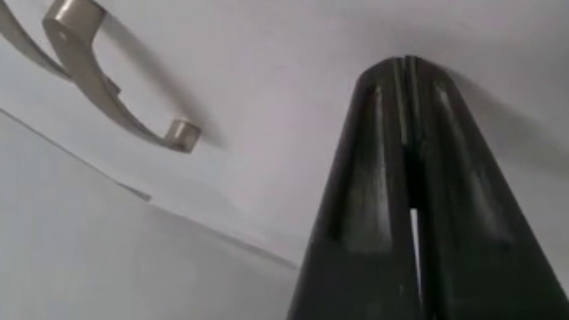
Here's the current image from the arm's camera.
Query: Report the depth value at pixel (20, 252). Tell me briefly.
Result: About 40.1in from the camera.
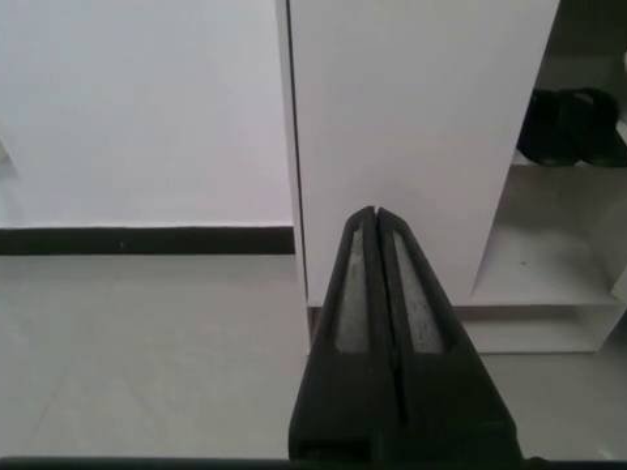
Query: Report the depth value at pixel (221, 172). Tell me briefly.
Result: About 34.5in from the camera.
